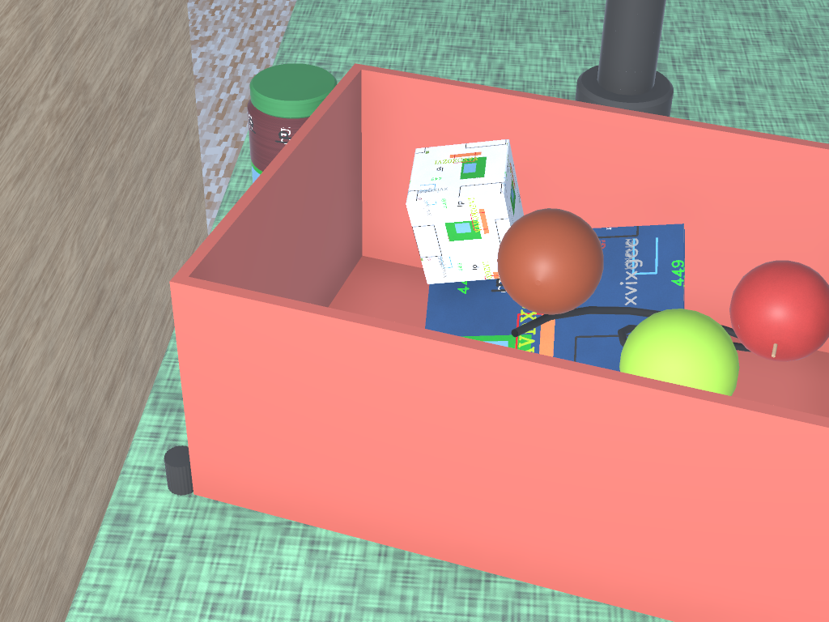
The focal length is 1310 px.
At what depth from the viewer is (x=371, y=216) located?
3.435 feet

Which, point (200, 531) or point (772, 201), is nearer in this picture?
point (200, 531)

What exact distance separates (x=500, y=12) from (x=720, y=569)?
87.8 cm

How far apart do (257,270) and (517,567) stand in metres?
0.253

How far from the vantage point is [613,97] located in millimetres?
1235

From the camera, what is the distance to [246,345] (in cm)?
76.1

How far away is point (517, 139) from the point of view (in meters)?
0.964

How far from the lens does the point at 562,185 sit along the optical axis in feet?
3.194

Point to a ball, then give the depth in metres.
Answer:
(550, 261), 0.790 metres

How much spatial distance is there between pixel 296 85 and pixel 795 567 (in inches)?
20.48

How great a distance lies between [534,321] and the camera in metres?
0.816

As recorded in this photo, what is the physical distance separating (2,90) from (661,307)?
3.008 feet

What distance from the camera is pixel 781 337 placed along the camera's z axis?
0.847 meters

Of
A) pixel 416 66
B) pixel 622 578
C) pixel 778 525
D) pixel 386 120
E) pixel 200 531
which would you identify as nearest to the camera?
pixel 778 525

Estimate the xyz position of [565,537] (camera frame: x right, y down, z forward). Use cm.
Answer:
(8.8, 13.2, 76.6)

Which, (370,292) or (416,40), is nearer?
(370,292)

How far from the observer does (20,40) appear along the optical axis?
1550 mm

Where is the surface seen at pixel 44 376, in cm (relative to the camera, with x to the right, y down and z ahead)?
(-48.3, 8.5, 171.1)
